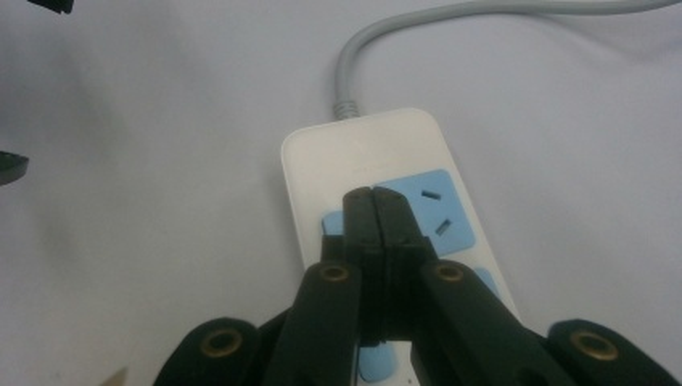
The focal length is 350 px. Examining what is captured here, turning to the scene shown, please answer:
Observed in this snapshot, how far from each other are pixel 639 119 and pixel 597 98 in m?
0.025

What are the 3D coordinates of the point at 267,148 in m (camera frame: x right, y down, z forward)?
(-0.037, -0.023, 0.180)

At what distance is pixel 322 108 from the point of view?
0.628ft

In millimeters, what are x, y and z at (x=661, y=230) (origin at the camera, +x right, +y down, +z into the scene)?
(159, 19, 172)

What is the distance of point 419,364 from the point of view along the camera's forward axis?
7.4 cm

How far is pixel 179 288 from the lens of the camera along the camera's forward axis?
0.152 m

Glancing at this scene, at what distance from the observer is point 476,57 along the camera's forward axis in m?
0.210

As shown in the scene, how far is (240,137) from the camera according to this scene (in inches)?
7.18

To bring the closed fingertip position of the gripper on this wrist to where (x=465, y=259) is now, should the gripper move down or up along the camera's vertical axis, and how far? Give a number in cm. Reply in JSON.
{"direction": "down", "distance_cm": 1.9}

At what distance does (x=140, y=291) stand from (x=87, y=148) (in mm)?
82

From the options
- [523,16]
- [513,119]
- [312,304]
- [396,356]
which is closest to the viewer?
[312,304]

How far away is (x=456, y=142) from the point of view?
18.7 centimetres

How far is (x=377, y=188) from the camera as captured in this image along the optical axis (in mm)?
115

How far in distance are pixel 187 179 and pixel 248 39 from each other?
0.310ft

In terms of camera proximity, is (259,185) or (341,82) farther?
(341,82)

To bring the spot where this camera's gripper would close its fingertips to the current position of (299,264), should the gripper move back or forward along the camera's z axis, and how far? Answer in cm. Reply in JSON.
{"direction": "forward", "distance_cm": 4.6}

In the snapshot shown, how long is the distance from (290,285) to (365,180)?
0.189 feet

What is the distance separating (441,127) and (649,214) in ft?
0.366

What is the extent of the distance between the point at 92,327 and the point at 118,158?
8.0cm

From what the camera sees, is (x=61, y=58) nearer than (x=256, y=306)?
No

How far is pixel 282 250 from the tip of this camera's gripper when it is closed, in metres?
0.063

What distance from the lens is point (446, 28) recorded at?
0.718 feet

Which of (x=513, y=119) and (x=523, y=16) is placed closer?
(x=513, y=119)

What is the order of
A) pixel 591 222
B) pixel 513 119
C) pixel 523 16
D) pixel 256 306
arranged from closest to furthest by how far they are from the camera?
1. pixel 256 306
2. pixel 591 222
3. pixel 513 119
4. pixel 523 16

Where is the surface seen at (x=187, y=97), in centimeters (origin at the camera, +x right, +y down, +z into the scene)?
(-8.4, -5.2, 19.1)

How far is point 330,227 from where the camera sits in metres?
0.135

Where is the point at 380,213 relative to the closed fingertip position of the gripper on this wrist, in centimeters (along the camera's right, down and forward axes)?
(0.2, -0.1, -2.1)
